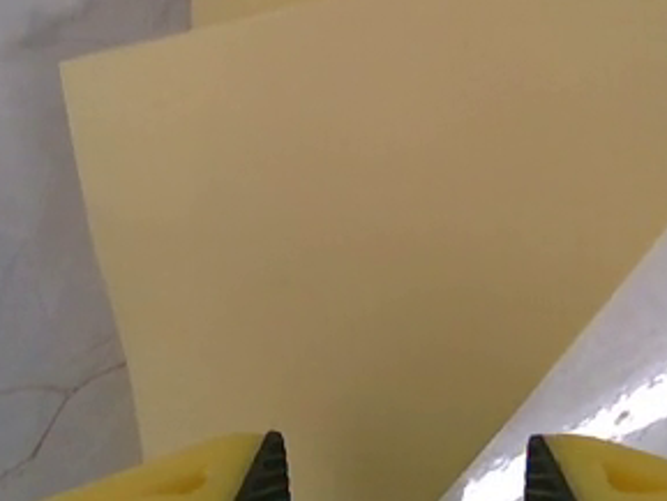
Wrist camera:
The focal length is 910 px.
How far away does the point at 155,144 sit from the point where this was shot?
12.9 cm
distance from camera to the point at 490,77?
13.4 cm
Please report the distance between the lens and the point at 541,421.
13.9 cm
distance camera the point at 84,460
13.1 cm
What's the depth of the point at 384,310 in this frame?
13.4 cm
